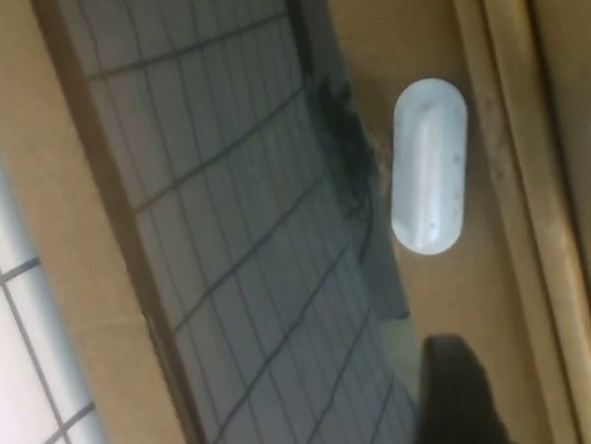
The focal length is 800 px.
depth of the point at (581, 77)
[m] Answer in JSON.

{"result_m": 0.156}

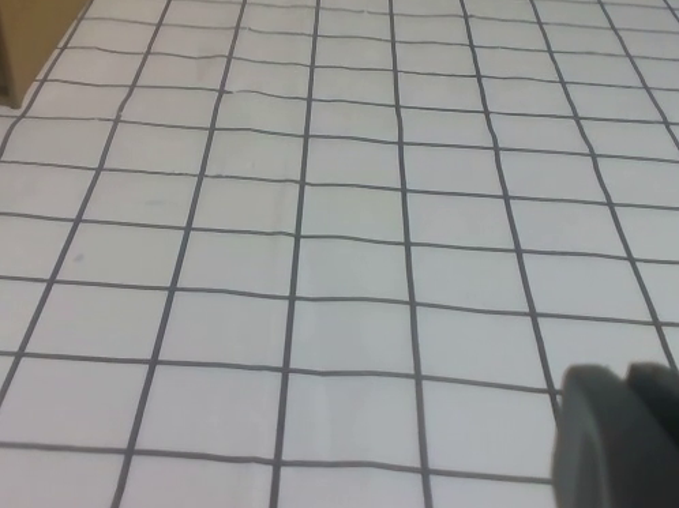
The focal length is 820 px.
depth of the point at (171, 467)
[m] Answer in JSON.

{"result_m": 0.258}

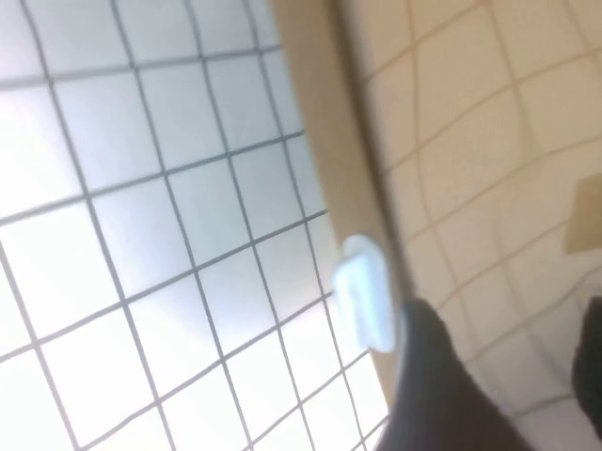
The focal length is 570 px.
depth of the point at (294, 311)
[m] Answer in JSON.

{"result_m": 0.327}

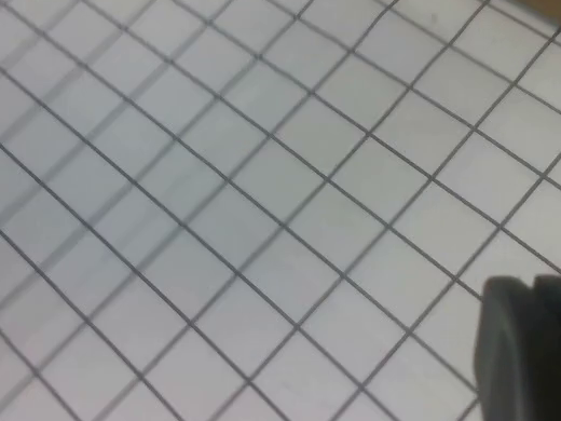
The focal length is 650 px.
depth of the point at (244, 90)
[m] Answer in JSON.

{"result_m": 0.430}

